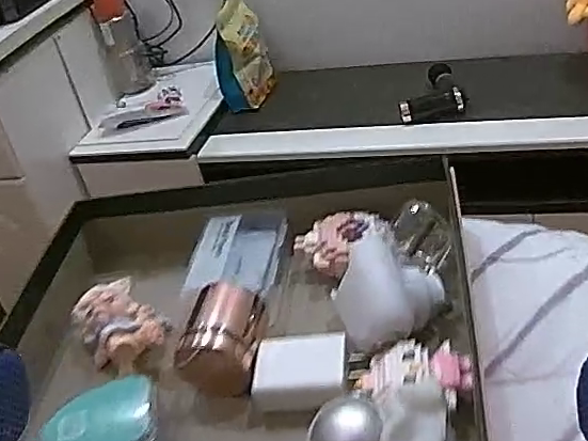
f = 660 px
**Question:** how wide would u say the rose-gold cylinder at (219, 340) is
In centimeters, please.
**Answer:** Roughly 4.1 cm

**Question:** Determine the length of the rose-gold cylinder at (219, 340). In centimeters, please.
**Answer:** Roughly 6.7 cm

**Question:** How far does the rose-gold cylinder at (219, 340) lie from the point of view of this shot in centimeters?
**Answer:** Roughly 34.8 cm

